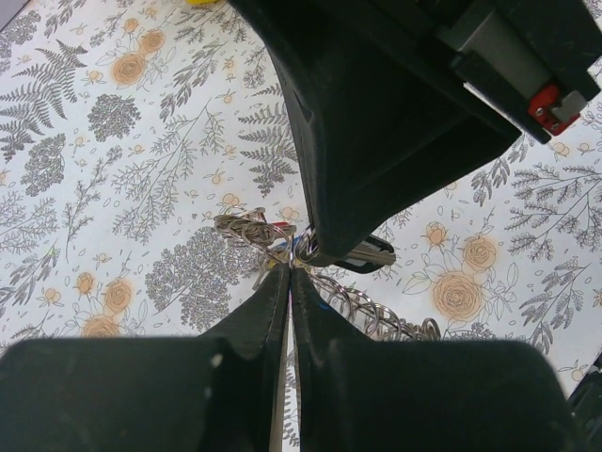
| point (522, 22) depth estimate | 7 cm |
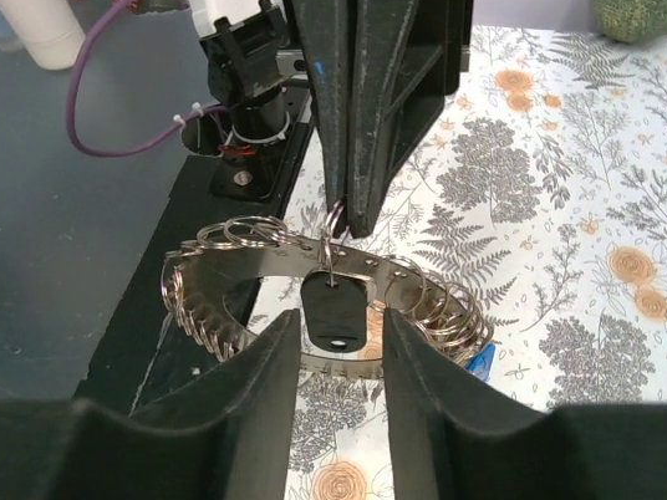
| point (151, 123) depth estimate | 60 cm |
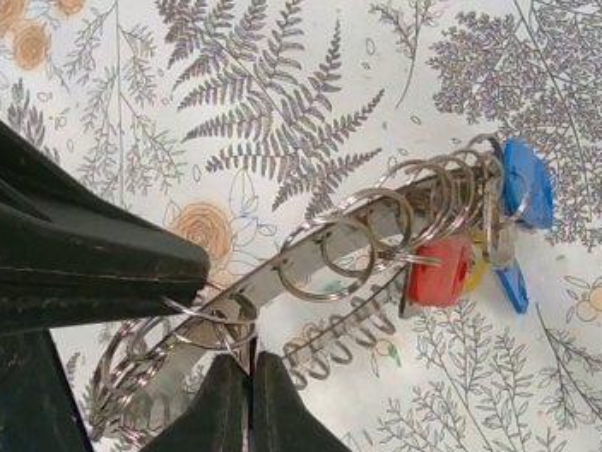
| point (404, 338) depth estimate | 31 cm |
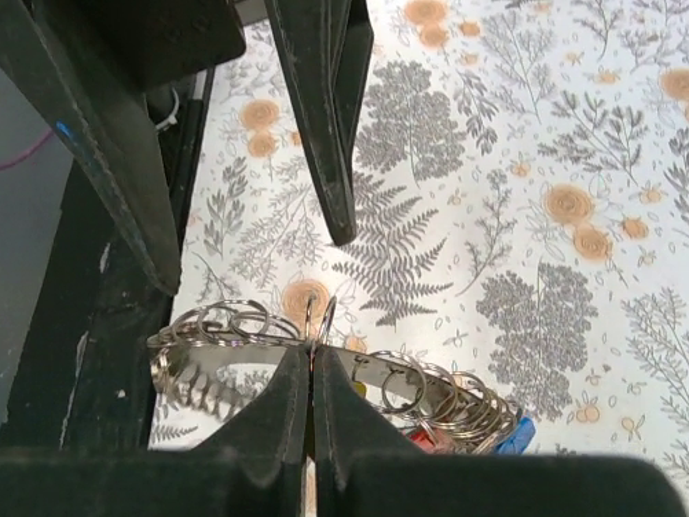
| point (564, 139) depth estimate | 51 cm |
